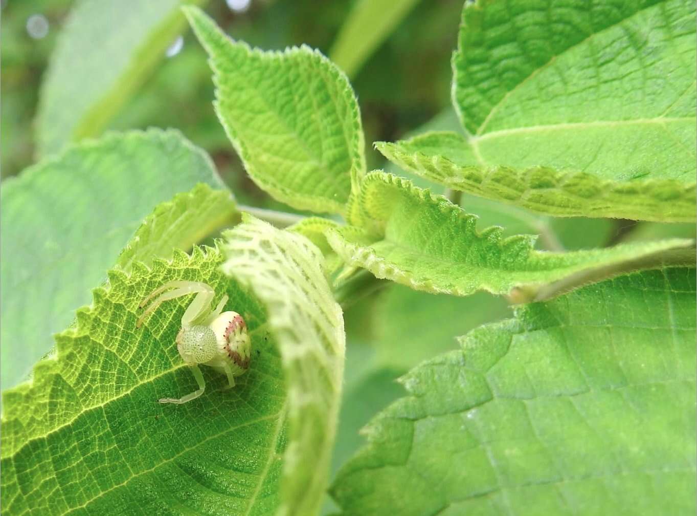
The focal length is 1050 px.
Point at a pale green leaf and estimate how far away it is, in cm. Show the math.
Pixel: (458, 246)
Opposite edges: (330, 230), (692, 261)
Size in the image = √((692 - 330)² + (261 - 230)²) = 363 px
True size ≈ 2.8 cm
Depth = focal length · true size / size in the image = 1050 · 2.8 / 363 = 8.1 cm
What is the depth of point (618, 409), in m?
0.07
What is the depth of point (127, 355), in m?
0.09
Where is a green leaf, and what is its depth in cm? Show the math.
Pixel: (286, 119)
Opposite edges: (192, 7), (347, 197)
Size in the image = √((347 - 192)² + (197 - 7)²) = 245 px
True size ≈ 2.3 cm
Depth = focal length · true size / size in the image = 1050 · 2.3 / 245 = 9.9 cm
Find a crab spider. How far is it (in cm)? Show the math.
Pixel: (205, 334)
Opposite edges: (170, 281), (234, 384)
Size in the image = √((234 - 170)² + (384 - 281)²) = 121 px
True size ≈ 1.0 cm
Depth = focal length · true size / size in the image = 1050 · 1.0 / 121 = 8.7 cm
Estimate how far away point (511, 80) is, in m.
0.10
